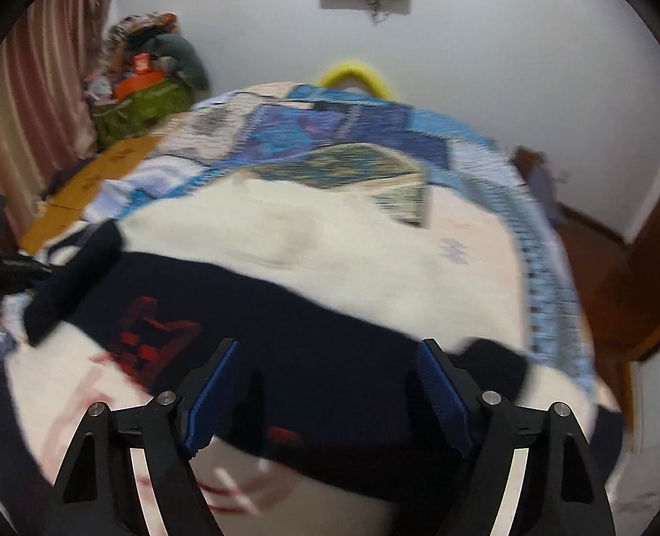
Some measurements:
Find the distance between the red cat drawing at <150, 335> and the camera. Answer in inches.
I'd estimate 5.7 in.
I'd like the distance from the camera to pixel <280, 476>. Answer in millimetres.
It's roughly 104 mm from the lens.
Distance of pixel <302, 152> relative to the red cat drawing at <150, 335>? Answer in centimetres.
Estimated: 34.3 cm.
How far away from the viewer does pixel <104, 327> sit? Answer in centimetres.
Estimated at 14.2 cm.
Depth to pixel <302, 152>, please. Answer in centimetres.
39.2 cm from the camera.
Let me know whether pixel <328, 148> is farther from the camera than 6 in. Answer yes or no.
Yes.
